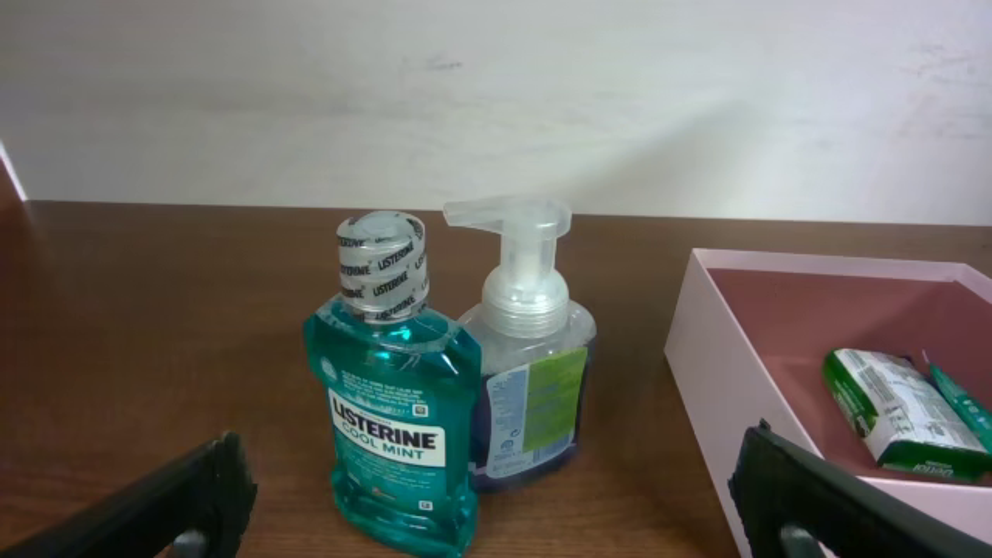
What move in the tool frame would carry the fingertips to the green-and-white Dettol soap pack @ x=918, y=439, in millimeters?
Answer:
Right by 245 mm; down by 138 mm; forward by 149 mm
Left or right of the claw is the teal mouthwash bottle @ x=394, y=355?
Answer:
Left
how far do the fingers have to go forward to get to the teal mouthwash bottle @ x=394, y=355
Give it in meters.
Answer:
0.084 m
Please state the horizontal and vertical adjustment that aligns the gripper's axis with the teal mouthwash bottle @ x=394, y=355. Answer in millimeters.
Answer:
Left by 37 mm; down by 35 mm
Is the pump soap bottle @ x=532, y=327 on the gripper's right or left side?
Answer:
Right
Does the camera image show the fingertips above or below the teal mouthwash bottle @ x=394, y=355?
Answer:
Below
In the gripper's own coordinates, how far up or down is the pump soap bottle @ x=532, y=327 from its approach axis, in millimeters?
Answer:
Down by 49 mm
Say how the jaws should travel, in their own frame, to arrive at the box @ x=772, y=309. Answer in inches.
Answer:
Right by 8.0 in; down by 4.3 in; forward by 9.9 in
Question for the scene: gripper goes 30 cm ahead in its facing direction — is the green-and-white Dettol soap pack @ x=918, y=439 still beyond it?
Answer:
No
